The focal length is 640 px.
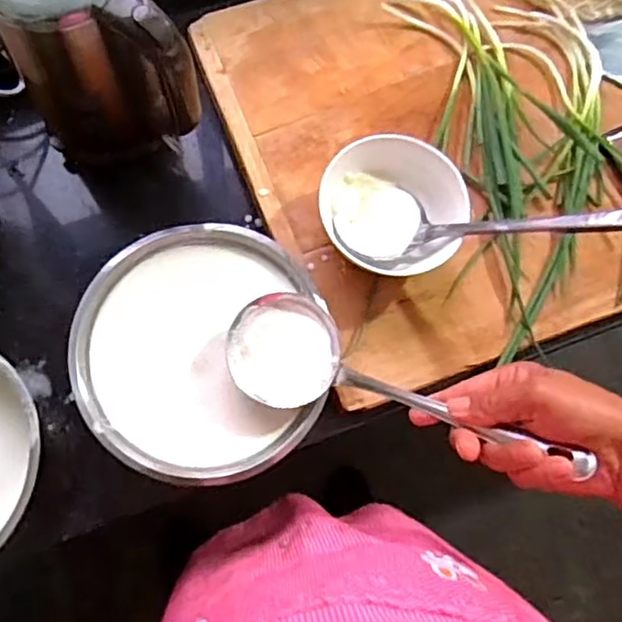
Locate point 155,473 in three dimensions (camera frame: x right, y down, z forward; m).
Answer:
(-0.138, 0.141, 0.567)

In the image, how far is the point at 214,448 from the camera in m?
0.611

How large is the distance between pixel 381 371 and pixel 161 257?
0.247 metres

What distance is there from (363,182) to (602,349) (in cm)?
117.2

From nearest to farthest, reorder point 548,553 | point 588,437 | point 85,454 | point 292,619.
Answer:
point 292,619, point 588,437, point 85,454, point 548,553

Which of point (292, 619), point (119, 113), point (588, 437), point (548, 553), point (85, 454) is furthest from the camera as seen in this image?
point (548, 553)

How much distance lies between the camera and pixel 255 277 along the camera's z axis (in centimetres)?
64.0

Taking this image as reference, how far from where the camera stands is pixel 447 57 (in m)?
0.709

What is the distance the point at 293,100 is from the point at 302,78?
30 millimetres

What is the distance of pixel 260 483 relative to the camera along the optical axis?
4.685 ft

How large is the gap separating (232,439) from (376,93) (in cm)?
40.3

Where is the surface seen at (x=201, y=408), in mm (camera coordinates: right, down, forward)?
(-107, 93, 625)

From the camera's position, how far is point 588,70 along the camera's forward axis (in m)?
0.713

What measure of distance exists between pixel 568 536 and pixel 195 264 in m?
1.101

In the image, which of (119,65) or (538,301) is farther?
(538,301)

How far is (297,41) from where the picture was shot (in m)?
0.702

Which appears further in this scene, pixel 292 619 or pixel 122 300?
pixel 122 300

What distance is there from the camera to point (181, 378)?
62.8 centimetres

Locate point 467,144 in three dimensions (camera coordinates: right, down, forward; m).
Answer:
(0.169, -0.182, 0.698)

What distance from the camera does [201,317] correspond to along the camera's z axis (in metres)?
0.638

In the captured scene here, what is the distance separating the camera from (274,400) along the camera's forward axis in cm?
57.8

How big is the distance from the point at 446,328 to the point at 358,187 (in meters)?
0.166

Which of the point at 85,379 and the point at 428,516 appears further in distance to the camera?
the point at 428,516
